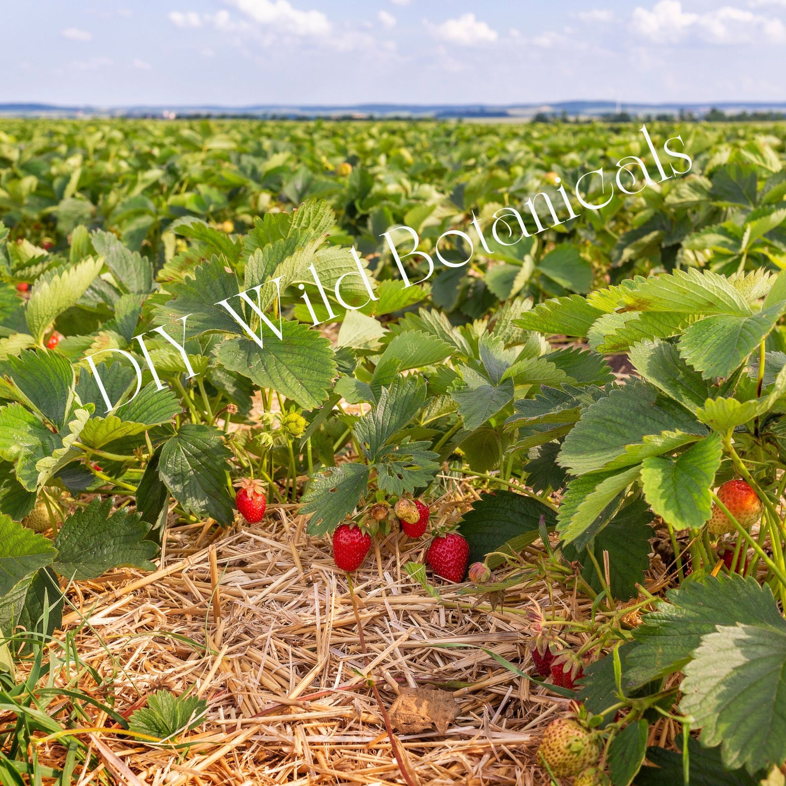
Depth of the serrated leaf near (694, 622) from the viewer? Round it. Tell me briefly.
59 cm from the camera.
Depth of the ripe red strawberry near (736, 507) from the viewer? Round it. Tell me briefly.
66 cm from the camera.
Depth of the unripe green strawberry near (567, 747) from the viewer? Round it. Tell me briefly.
58 cm from the camera.
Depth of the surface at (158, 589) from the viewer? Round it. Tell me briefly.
81 cm from the camera.
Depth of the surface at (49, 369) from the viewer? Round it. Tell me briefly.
74 cm from the camera.
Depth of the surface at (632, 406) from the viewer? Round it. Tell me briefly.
62 cm from the camera.
